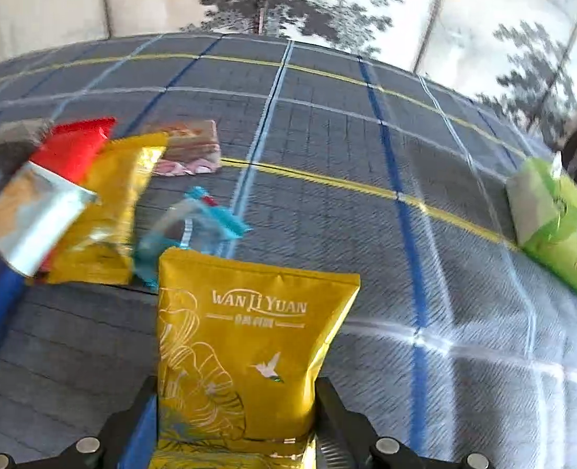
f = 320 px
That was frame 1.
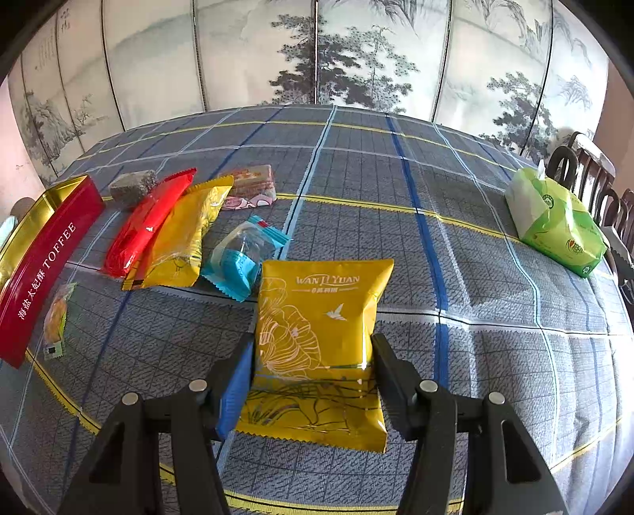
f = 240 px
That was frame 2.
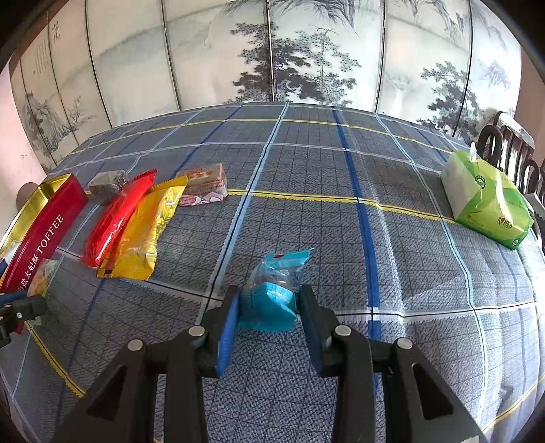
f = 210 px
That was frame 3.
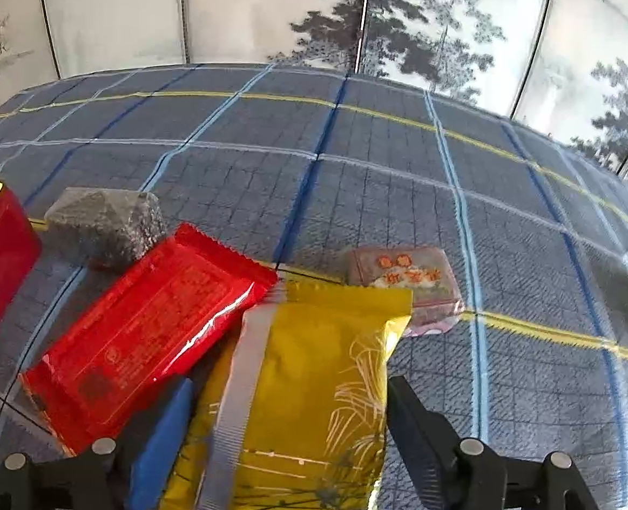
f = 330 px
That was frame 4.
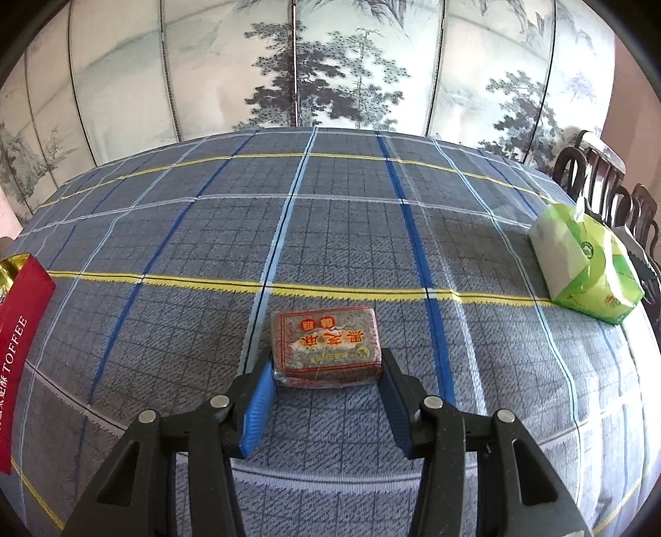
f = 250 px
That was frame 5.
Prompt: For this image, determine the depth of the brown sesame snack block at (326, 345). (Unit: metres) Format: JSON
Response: {"value_m": 0.107}

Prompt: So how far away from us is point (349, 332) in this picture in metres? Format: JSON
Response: {"value_m": 0.111}

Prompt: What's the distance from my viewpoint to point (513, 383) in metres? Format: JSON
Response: {"value_m": 0.111}

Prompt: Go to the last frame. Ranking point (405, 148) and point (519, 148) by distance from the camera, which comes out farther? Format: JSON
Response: {"value": "point (519, 148)"}

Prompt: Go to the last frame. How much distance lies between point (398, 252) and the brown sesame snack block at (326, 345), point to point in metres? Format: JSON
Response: {"value_m": 0.102}

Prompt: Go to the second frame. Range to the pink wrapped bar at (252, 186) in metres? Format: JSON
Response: {"value_m": 0.183}

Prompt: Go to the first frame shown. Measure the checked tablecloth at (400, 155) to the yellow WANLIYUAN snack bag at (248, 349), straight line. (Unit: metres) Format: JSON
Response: {"value_m": 0.228}

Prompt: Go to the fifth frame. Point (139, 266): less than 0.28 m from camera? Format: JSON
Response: {"value": true}

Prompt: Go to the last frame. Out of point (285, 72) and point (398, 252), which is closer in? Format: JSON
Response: {"value": "point (398, 252)"}

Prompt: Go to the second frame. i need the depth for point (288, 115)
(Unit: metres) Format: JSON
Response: {"value_m": 0.369}

